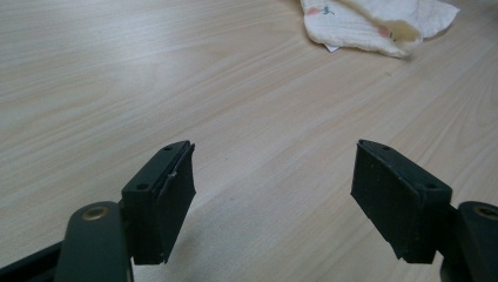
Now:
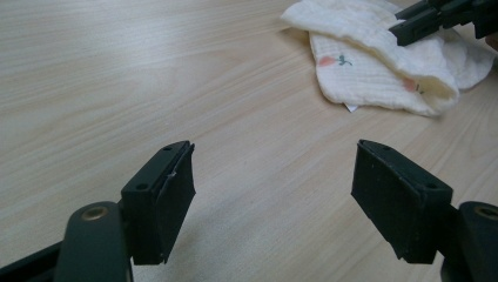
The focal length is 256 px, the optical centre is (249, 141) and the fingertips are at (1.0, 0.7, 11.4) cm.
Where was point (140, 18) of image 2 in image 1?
[120, 13]
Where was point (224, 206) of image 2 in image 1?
[218, 202]
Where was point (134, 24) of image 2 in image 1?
[113, 19]
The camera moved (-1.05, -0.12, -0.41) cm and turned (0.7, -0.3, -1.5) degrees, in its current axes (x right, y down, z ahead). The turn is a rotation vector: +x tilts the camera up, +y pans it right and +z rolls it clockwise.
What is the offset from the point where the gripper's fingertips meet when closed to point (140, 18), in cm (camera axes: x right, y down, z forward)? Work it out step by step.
In image 1: (120, 13)
Lens distortion: small
Corrected for the turn = (120, 13) rotated by (-0.7, 0.3, 1.5) degrees = (126, 14)
Parallax in x = 126 − 140 = -14 px
Pixels from centre = 126 − 249 = -123 px
Depth = (focal length × move right − pixels from centre × move ahead) ÷ parallax = (256 × (-1.05) − (-123) × (-0.41)) ÷ (-14) = (-268.8 − 50.43) ÷ (-14) = -319.23 ÷ (-14) = 22.8 cm
Right of the camera ≈ -9.8 cm
Down from the camera ≈ -11.1 cm
Offset = (right, down, depth) − fingertips = (-9.8, -11.1, 22.8) − (1.0, 0.7, 11.4) = (-10.8, -11.8, 11.4) cm
Between the fingers? no
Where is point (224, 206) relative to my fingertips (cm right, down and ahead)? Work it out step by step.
In image 1: (218, 202)
Lens distortion: small
Corrected for the turn = (218, 202) rotated by (-0.7, 0.3, 1.5) degrees = (218, 204)
Parallax in x = 218 − 224 = -6 px, too small to triangulate
Depth ≈ 13.9 cm
Right of the camera = (x − centre x) × depth ÷ focal length = (224 − 249) × 13.9 ÷ 256 = -1.4 cm
Down from the camera = (y − centre y) × depth ÷ focal length = (206 − 141) × 13.9 ÷ 256 = 3.5 cm
Offset = (right, down, depth) − fingertips = (-1.4, 3.5, 13.9) − (1.0, 0.7, 11.4) = (-2.4, 2.8, 2.5) cm
Between the fingers? no
